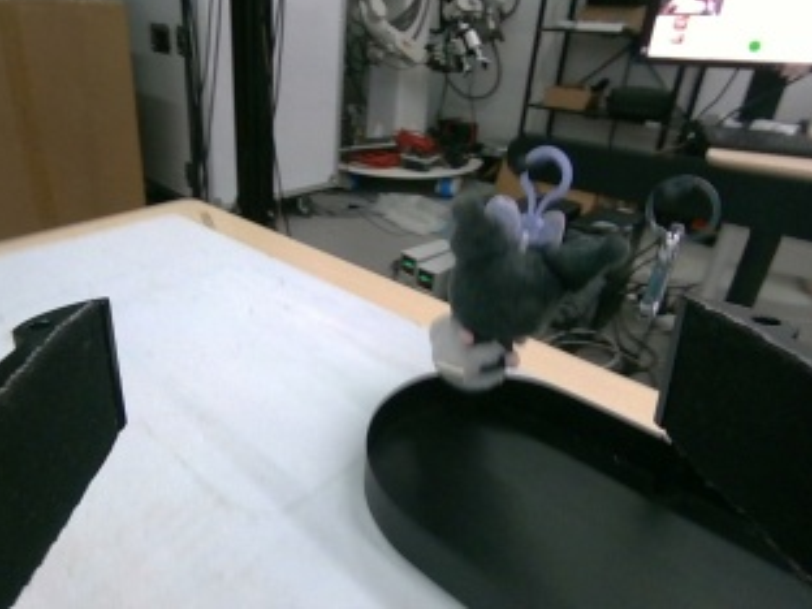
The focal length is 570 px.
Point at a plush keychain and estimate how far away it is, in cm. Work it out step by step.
Location: (521, 264)
Opposite edges: (453, 215), (551, 313)
Size in the image = sqrt((551 - 453)^2 + (313 - 215)^2) = 139 px
True size: about 7.7 cm
Depth = focal length * true size / size in the image = 570 * 7.7 / 139 = 31.6 cm
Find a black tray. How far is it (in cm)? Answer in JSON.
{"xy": [537, 500], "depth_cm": 32.1}
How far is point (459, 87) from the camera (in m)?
3.545
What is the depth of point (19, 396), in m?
0.067
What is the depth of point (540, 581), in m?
0.275
